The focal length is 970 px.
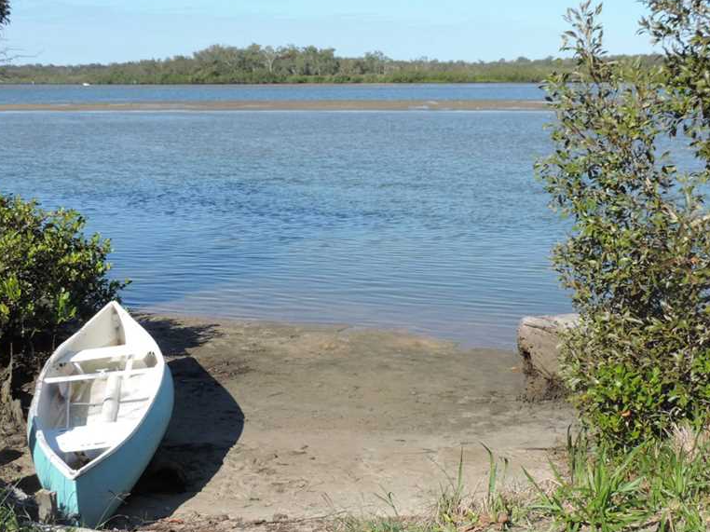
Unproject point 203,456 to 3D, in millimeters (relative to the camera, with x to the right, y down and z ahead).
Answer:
(-1474, 1851, 9468)

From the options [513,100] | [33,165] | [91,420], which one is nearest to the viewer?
[91,420]

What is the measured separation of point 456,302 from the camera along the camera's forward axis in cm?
1542

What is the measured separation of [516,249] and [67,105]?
208ft

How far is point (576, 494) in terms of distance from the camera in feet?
22.0

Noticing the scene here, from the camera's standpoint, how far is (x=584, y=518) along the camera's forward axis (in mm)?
6233

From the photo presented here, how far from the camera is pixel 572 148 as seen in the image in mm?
7287

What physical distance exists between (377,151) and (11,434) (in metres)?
30.5

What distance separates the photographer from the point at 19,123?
56.8 meters

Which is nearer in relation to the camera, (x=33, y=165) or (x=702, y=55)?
(x=702, y=55)

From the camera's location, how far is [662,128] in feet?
23.3

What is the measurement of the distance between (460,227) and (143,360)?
1258 cm

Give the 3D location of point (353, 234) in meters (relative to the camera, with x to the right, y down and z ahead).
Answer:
(-0.03, -0.71, 21.60)

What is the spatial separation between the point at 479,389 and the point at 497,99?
63414mm

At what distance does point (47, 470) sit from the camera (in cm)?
785

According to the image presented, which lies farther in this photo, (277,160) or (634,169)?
(277,160)

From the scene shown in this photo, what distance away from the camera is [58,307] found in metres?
10.7

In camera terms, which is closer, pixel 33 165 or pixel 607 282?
pixel 607 282

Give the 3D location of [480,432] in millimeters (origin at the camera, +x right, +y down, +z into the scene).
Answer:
(1305, 1736, 10091)

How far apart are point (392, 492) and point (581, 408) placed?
1824 mm

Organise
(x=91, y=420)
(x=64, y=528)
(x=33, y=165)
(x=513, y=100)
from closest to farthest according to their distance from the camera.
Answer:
(x=64, y=528), (x=91, y=420), (x=33, y=165), (x=513, y=100)

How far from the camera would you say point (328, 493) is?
8544mm

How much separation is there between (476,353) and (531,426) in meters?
2.69
